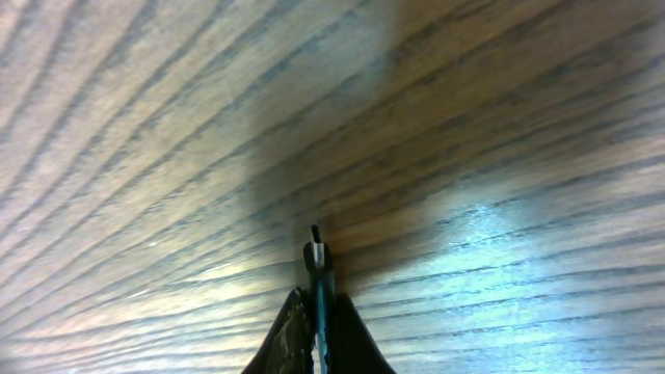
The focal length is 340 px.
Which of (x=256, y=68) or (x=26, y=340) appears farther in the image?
(x=26, y=340)

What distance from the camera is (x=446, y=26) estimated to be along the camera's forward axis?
60 mm

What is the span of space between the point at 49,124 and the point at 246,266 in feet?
0.228

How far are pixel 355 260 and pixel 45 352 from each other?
0.615 ft

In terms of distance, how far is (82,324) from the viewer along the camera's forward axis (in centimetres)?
14.9

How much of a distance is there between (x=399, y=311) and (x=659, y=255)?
0.061 m

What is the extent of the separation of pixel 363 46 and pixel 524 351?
0.093 meters

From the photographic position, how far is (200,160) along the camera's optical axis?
0.088m

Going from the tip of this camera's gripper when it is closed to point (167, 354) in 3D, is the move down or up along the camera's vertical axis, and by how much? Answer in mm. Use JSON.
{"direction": "down", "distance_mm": 38}

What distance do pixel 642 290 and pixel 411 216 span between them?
0.054 m

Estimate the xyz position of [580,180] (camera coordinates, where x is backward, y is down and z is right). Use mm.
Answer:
(-68, -1, 51)

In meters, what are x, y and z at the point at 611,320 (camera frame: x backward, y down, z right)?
(-0.082, 0.033, 0.069)

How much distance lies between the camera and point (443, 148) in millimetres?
71

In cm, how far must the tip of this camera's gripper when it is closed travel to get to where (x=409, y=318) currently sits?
2.4

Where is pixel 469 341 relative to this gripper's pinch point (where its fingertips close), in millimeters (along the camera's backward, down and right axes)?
(-2, 10, 41)

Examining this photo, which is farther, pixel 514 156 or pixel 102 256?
pixel 102 256

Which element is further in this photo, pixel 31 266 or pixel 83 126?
pixel 31 266

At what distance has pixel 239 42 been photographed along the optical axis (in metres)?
0.071

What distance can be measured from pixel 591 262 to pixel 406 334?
0.172 ft

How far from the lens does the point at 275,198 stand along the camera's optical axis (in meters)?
0.088

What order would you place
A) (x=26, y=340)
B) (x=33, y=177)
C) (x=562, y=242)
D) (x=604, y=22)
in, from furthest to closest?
(x=26, y=340)
(x=33, y=177)
(x=562, y=242)
(x=604, y=22)

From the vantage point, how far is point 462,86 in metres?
0.064

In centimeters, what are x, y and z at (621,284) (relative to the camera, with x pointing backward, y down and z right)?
(-7.7, 2.3, 6.7)

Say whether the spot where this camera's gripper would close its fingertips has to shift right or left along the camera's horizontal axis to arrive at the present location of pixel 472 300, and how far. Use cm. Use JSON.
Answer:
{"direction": "right", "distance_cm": 3.8}

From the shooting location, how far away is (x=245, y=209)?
9.3cm

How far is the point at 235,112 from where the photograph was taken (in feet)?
0.259

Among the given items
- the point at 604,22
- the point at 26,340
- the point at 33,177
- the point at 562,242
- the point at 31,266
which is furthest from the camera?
the point at 26,340
